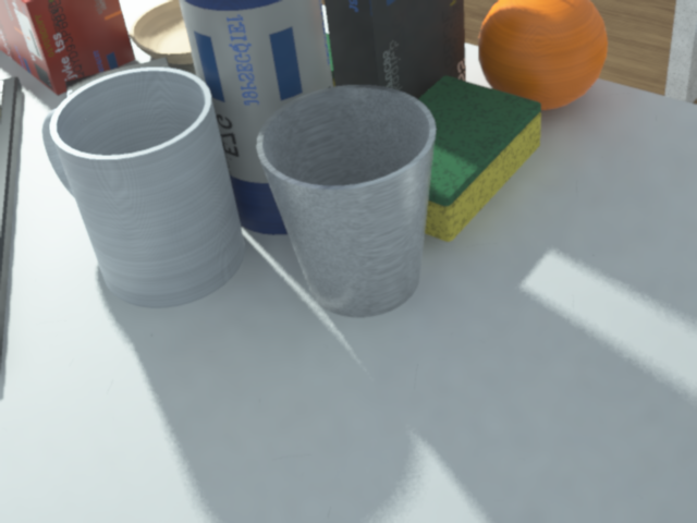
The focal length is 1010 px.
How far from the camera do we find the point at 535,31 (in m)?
0.624

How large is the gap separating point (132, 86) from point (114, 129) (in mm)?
28

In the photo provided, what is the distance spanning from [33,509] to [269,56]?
0.255 m

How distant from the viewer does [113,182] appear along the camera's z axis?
0.512 metres

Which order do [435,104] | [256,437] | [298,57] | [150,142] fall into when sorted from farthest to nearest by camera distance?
[435,104]
[150,142]
[298,57]
[256,437]

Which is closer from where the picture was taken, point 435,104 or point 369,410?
point 369,410

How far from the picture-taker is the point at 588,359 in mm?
511

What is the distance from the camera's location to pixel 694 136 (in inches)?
25.12

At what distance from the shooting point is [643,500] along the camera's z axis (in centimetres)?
44.7

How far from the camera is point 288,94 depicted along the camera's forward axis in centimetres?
54.6

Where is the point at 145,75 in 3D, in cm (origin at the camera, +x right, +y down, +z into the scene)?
(-11.4, -10.4, 56.5)

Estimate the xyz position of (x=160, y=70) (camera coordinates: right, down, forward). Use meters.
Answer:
(-0.105, -0.107, 0.562)

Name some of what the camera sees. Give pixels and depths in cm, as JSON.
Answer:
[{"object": "mug", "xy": [155, 194], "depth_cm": 51.9}, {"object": "cup", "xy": [355, 222], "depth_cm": 49.1}]

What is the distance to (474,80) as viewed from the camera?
0.713 m

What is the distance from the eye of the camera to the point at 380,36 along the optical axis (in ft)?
1.973

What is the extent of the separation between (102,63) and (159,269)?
27.8 cm

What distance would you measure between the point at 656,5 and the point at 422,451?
216.6 cm

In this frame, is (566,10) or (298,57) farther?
(566,10)
